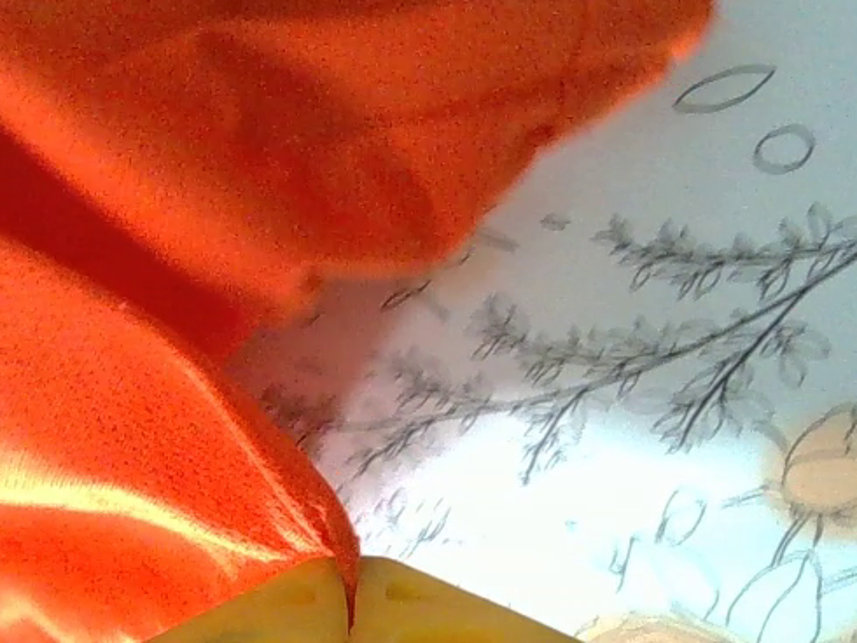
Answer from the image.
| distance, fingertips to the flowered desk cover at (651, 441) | 0.055m |
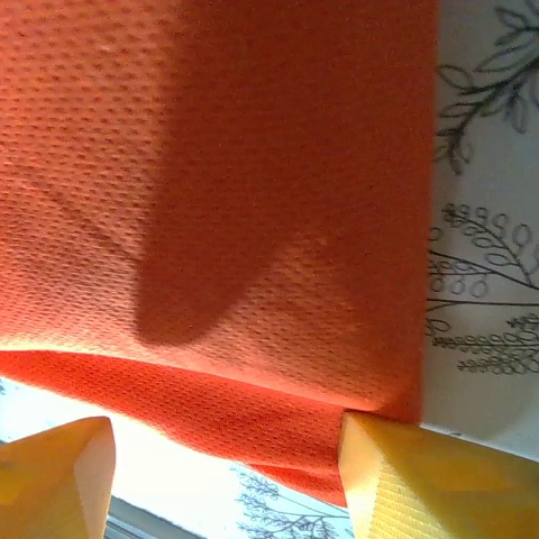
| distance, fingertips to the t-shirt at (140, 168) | 0.058m |
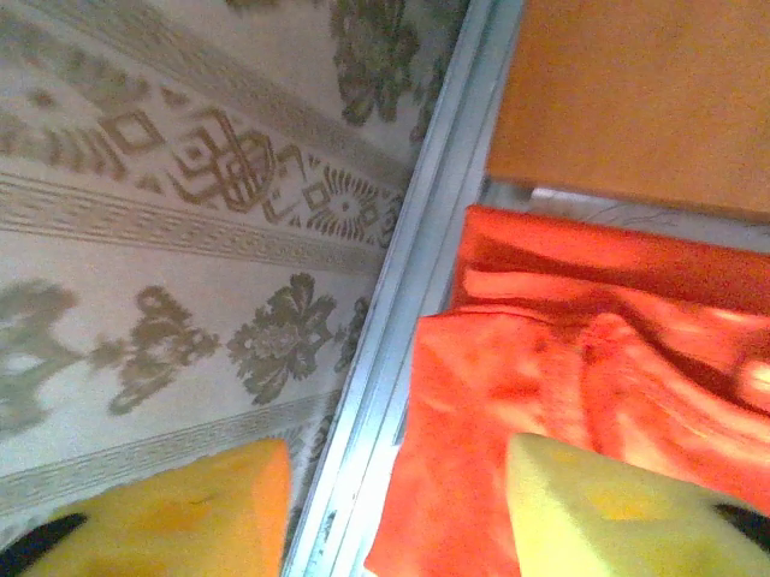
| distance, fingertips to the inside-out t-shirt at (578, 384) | 0.081m |
